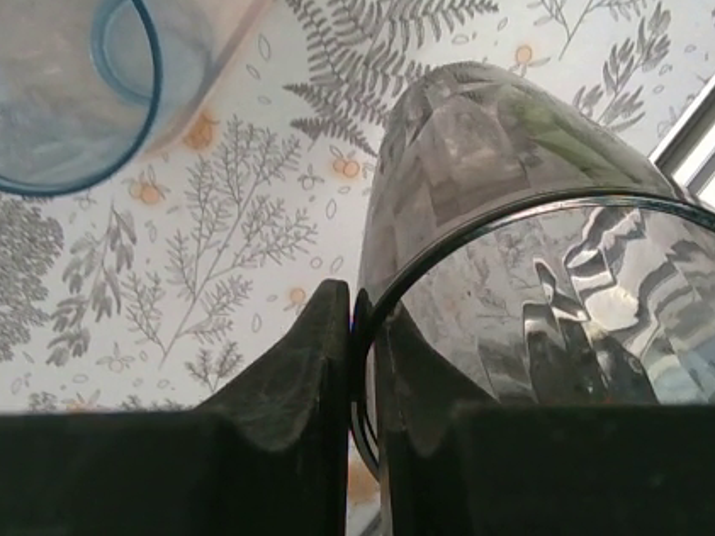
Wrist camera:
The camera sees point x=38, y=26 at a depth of 32.1 centimetres.
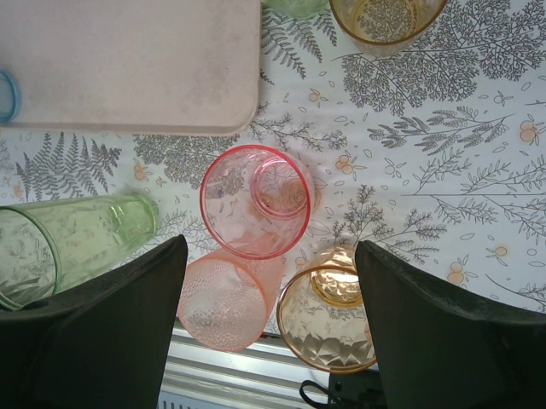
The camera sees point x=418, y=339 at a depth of 8.4 centimetres.
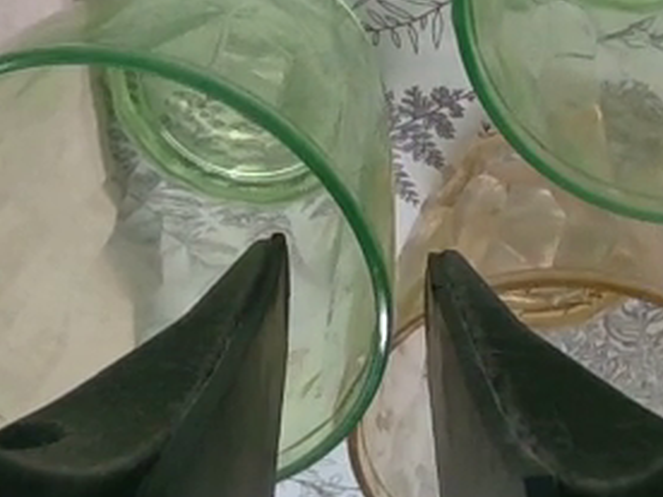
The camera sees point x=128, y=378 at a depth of 9.4 centimetres.
